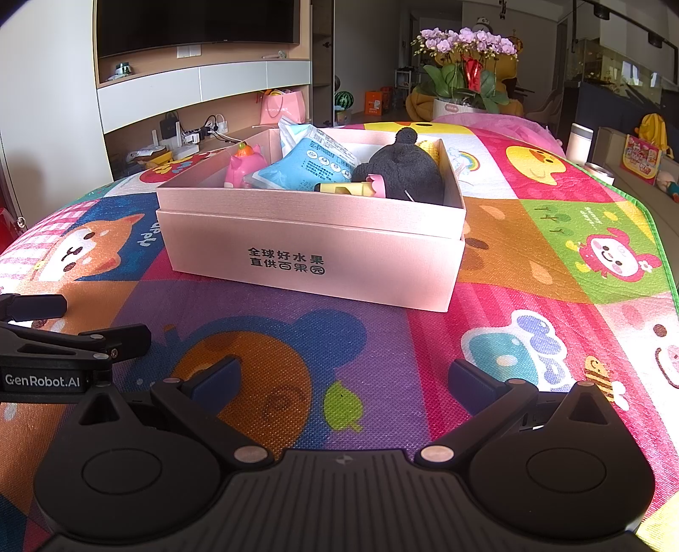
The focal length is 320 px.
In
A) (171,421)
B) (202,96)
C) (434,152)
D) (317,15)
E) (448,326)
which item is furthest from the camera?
(317,15)

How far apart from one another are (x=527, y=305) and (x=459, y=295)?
58 mm

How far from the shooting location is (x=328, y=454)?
0.183 feet

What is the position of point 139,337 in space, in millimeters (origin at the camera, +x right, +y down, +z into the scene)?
(-114, 29, 148)

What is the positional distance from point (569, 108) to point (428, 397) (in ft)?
8.10

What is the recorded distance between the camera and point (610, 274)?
25.8 cm

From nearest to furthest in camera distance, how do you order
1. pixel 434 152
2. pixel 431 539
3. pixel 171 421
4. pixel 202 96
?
1. pixel 431 539
2. pixel 171 421
3. pixel 434 152
4. pixel 202 96

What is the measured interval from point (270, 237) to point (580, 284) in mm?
287

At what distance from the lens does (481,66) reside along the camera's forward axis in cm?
88.4

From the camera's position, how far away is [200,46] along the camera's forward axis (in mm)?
1221

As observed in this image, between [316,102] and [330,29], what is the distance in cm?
71.0

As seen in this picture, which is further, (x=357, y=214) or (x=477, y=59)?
(x=477, y=59)

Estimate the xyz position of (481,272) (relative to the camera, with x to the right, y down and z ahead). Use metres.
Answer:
(0.106, -0.011, 0.230)

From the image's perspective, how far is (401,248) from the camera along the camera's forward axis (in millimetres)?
167

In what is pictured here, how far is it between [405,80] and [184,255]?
583.7 centimetres

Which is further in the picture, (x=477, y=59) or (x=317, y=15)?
(x=317, y=15)

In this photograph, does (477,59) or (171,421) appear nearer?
(171,421)

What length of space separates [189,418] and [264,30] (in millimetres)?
2287

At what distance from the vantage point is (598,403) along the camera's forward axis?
0.208 feet

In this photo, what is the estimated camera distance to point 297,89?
6.589ft

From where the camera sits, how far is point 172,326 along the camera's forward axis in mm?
175

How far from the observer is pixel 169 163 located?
17.07 inches

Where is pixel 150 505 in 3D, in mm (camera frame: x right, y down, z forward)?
(-33, 37, 36)
